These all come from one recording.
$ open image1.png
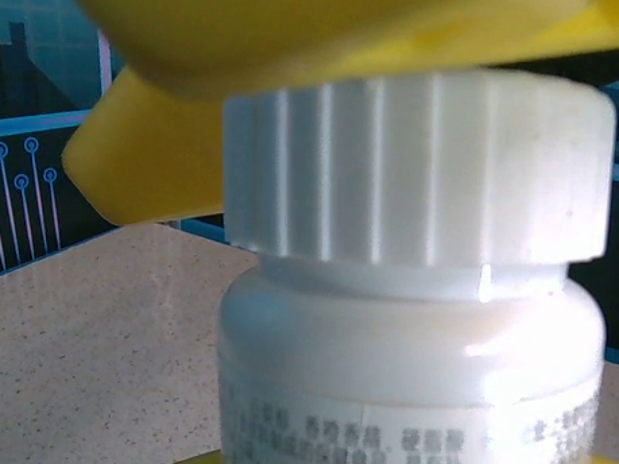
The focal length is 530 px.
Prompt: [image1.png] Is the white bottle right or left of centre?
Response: right

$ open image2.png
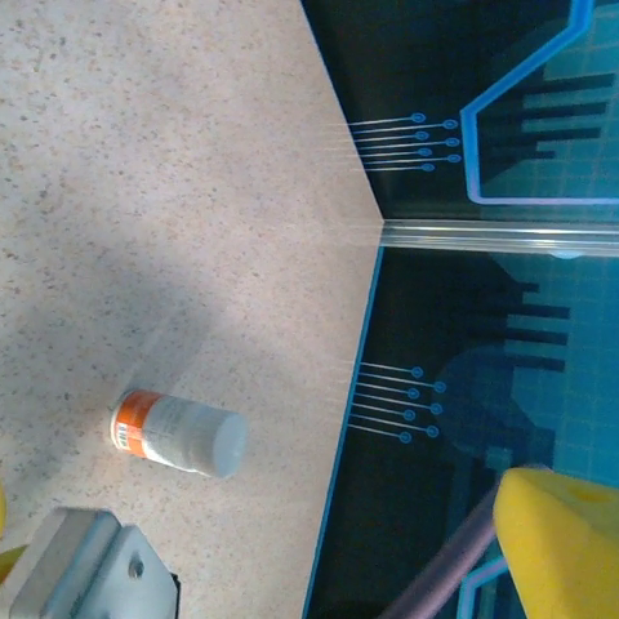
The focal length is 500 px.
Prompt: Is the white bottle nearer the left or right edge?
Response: left

